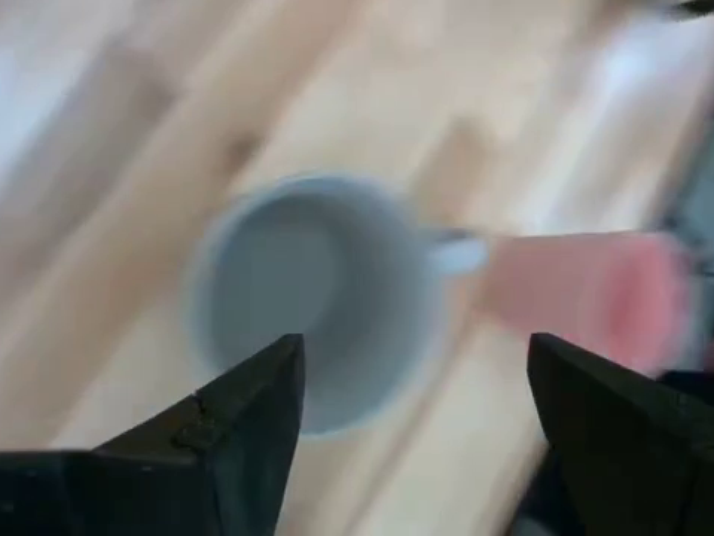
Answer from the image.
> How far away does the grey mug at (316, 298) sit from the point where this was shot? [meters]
0.267 m
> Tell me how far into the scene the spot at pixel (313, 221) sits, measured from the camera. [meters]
0.263 m
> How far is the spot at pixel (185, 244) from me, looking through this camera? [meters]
0.238 m
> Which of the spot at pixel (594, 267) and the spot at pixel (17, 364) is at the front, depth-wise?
the spot at pixel (17, 364)
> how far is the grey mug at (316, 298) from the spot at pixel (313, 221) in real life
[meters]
0.042 m
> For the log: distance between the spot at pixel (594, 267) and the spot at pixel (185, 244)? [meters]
0.222 m
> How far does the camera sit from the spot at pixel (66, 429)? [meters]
0.219 m
